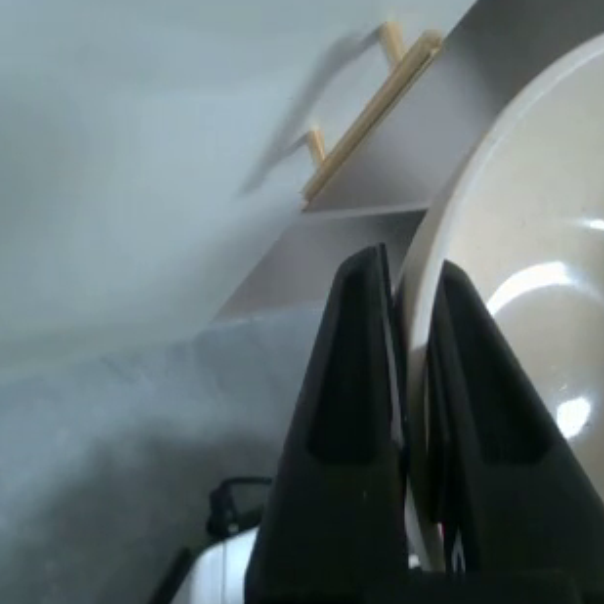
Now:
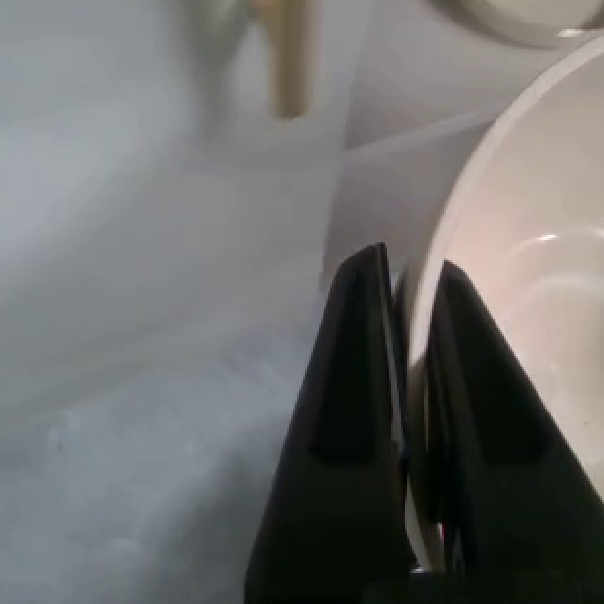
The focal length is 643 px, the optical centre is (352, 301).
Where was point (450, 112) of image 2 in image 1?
[353, 203]
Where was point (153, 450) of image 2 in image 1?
[26, 432]
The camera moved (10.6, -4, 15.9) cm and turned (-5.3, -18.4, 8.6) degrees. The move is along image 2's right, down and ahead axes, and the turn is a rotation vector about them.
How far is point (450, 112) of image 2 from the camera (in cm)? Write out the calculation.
Match in image 1: (353, 203)
Lens distortion: small
Corrected for the turn = (353, 203) rotated by (5.3, 18.4, -8.6) degrees = (547, 119)
Shift in x = 547 - 450 = 97 px
Pixels from centre = 547 - 352 = 195 px
Depth = (focal length * move right - pixels from centre * move ahead) / shift = (643 * 10.6 - 195 * 15.9) / 97 = (6815.8 - 3100.5) / 97 = 3715.3 / 97 = 38.3 cm
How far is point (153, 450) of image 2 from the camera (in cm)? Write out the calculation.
Match in image 1: (26, 432)
Lens distortion: small
Corrected for the turn = (26, 432) rotated by (5.3, 18.4, -8.6) degrees = (274, 389)
Shift in x = 274 - 153 = 121 px
Pixels from centre = 274 - 352 = -78 px
Depth = (focal length * move right - pixels from centre * move ahead) / shift = (643 * 10.6 - (-78) * 15.9) / 121 = (6815.8 - (-1240.2)) / 121 = 8056 / 121 = 66.6 cm
